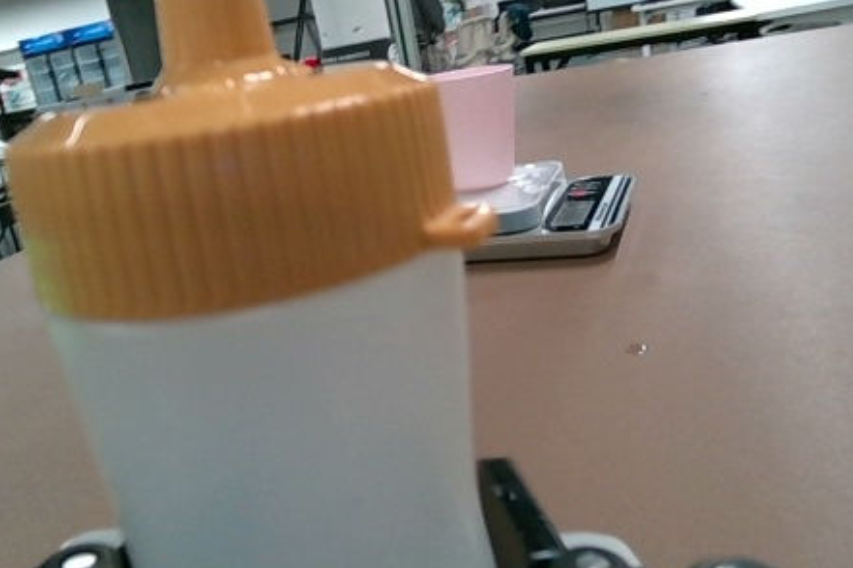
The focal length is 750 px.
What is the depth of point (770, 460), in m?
0.254
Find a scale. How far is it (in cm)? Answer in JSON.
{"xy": [554, 219], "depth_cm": 50.6}
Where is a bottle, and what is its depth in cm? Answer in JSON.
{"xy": [248, 234], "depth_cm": 8.0}
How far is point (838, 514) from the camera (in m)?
0.224
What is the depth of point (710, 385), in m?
0.307
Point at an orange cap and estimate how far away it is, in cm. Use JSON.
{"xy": [269, 180], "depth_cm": 8.0}
